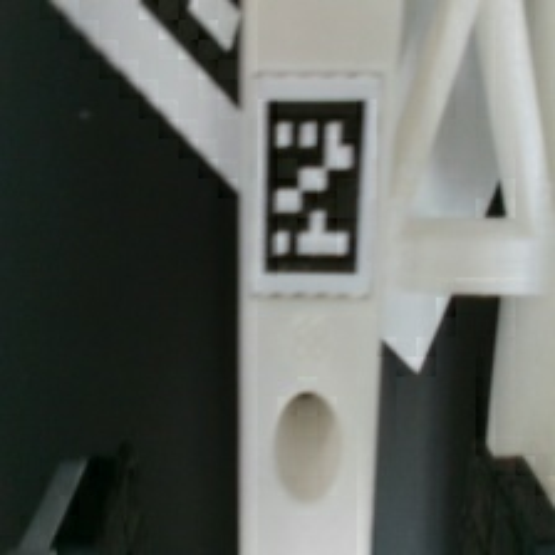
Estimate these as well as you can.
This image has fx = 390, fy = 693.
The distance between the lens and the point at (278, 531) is 9.2 centimetres.
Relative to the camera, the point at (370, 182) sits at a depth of 8.0 centimetres.
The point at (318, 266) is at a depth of 8.3 centimetres.
